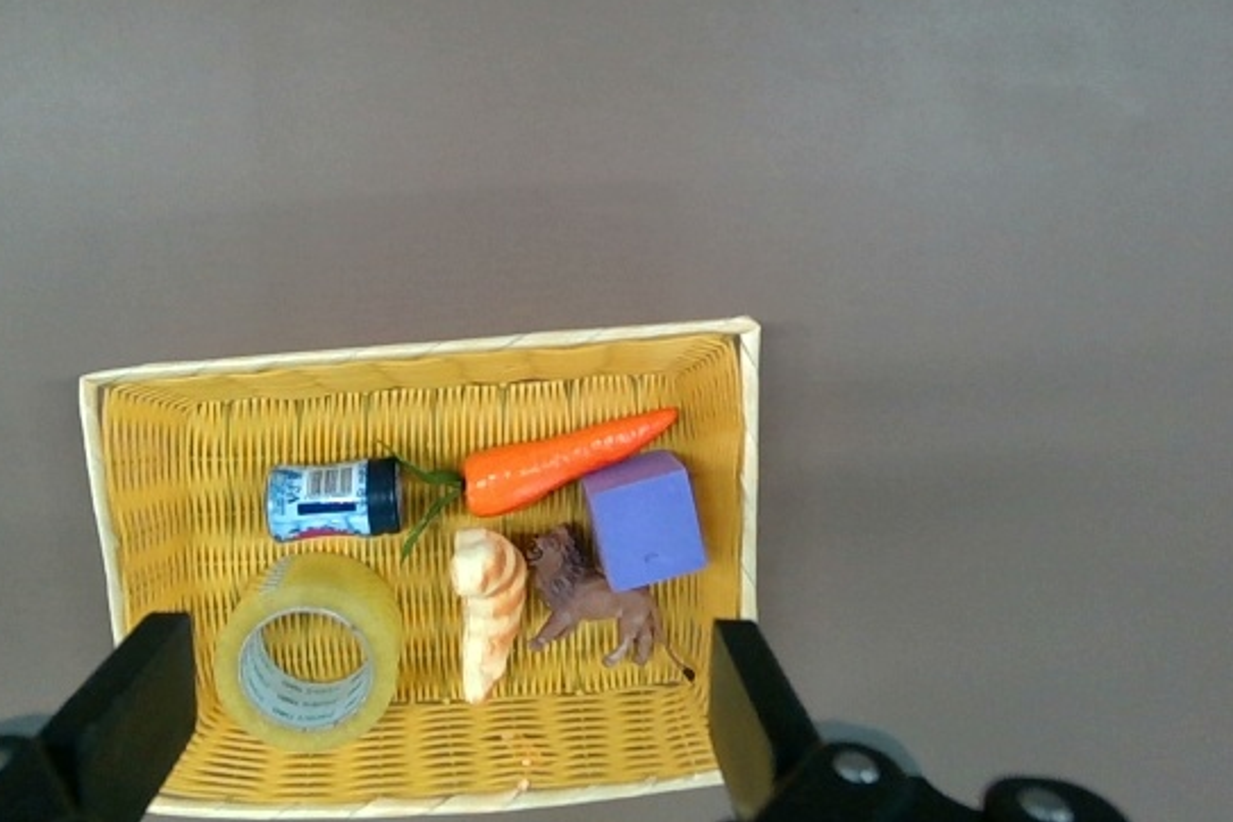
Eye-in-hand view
### Which side of the purple block @ [641, 502] needs a block so the tape can't slide sideways into it, right or left, from the camera's view?
Left

### As a shutter curtain closes across the frame starting from the left, which is hidden last, the tape or the purple block @ [641, 502]?
The purple block

### If you crop this photo a little at a time from the bottom edge, which of the small bottle @ [339, 498] or the tape gets cut off first?
The tape

### With y growing downward, would a filter keeping objects whose y is greater than the y of the tape keep the small bottle @ [339, 498]?
No

### Pushing it away from the image centre, which direction does the small bottle @ [339, 498] go: right or left?
Left

